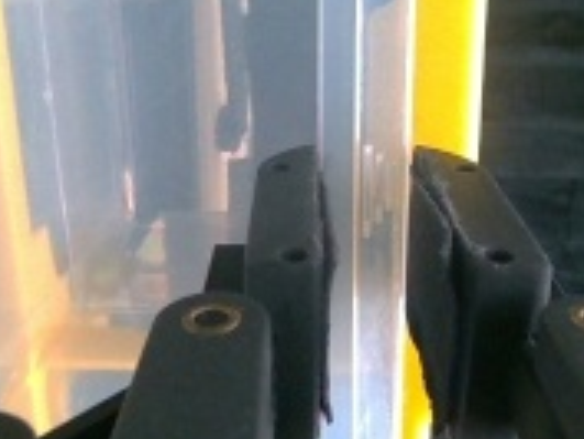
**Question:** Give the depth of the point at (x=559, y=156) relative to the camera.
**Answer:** Around 79.4 inches.

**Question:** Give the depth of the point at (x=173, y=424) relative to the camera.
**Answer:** Around 2.3 inches.

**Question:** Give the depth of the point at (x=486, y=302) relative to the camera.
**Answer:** Around 3.0 inches.

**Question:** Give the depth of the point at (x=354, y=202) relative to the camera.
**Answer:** Around 3.8 inches.

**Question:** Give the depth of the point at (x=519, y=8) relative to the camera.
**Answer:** Around 76.4 inches.

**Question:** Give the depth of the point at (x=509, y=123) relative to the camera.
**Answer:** Around 79.2 inches.

